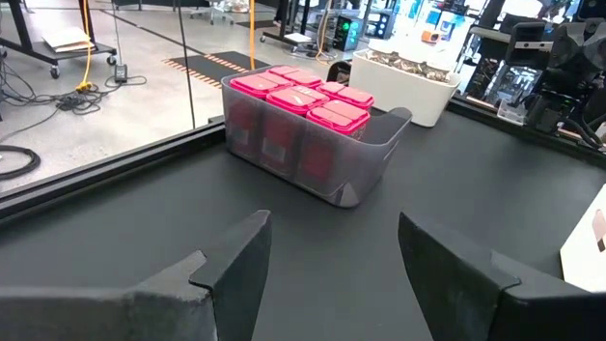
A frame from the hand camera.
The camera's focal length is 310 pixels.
**From this vantage point, how far off is the grey bin at column 375, row 156, in m? Round it.**
approx. 0.29 metres

**From this vantage point, how far off is the point at column 61, row 166, in m? Round it.**
approx. 1.57 metres

**From this vantage point, how far off is the point at column 66, row 97, in m? Round it.**
approx. 2.14 metres

**From this vantage point, how far off is the point at column 20, row 18, in m? Round it.**
approx. 2.29 metres

**From this vantage point, how far off is the point at column 329, row 110, in m? Round it.**
approx. 0.31 metres

**From this vantage point, how far off is the point at column 209, row 176, in m? Round it.**
approx. 0.33 metres

**What distance is the point at column 414, row 56 from the camera at, in m? Round it.**
approx. 0.56 metres

